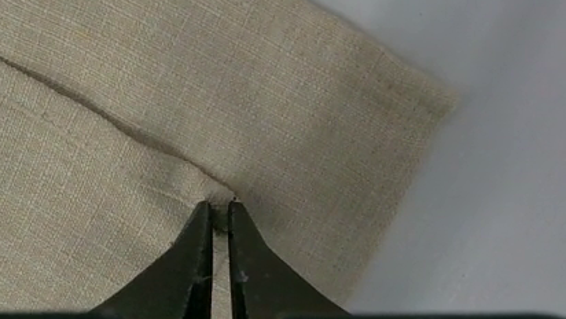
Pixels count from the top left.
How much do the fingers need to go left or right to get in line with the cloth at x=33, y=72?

Should be 2.1 inches left.

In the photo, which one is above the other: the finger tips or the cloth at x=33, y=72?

The cloth at x=33, y=72 appears above the finger tips in the photo.

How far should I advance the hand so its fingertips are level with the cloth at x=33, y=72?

That'd be 1.2 inches.

